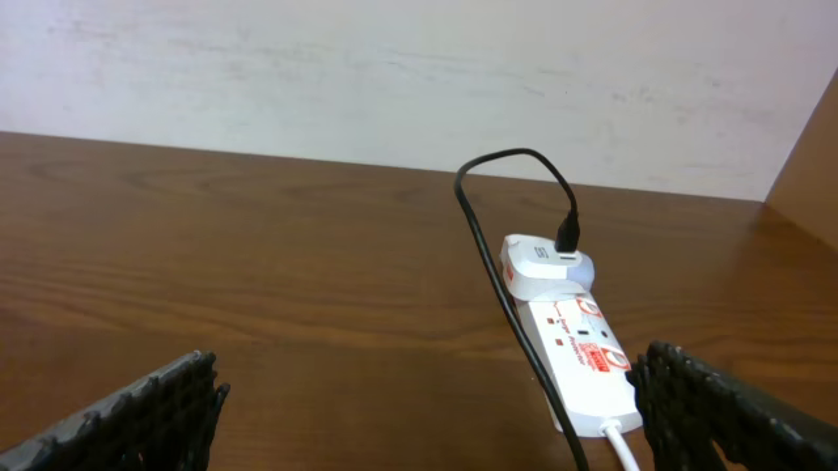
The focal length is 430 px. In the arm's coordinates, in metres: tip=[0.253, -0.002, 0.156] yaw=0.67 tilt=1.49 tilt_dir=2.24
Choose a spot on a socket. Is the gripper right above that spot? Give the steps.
Socket: pixel (584, 347)
Going straight down, the gripper lands: below the image
Offset right in the image ≈ 0.136 m
Offset up in the image ≈ 0.167 m
Image right, in the arm's axes = (cos(yaw), sin(yaw)) = (cos(0.67), sin(0.67)) = (0.784, 0.621)
Image up, in the arm's axes = (-sin(yaw), cos(yaw)) = (-0.621, 0.784)
Move = offset right · image right + offset up · image up = 0.136 · (0.784, 0.621) + 0.167 · (-0.621, 0.784) = (0.003, 0.215) m
Goal = tip + move = (0.253, -0.002) + (0.003, 0.215) = (0.256, 0.213) m
Distance to move = √(0.003² + 0.215²) = 0.215 m
Lined up (within 0.02 m)? 0.215 ≥ 0.02, so no
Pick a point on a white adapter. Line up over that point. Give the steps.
White adapter: pixel (544, 266)
Going straight down, the gripper lands: below the image
Offset right in the image ≈ 0.112 m
Offset up in the image ≈ 0.222 m
Image right, in the arm's axes = (cos(yaw), sin(yaw)) = (cos(0.67), sin(0.67)) = (0.784, 0.621)
Image up, in the arm's axes = (-sin(yaw), cos(yaw)) = (-0.621, 0.784)
Move = offset right · image right + offset up · image up = 0.112 · (0.784, 0.621) + 0.222 · (-0.621, 0.784) = (-0.050, 0.244) m
Goal = tip + move = (0.253, -0.002) + (-0.050, 0.244) = (0.203, 0.242) m
Distance to move = √((-0.050)² + 0.244²) = 0.249 m
Already lined up (within 0.02 m)? 0.249 ≥ 0.02, so no
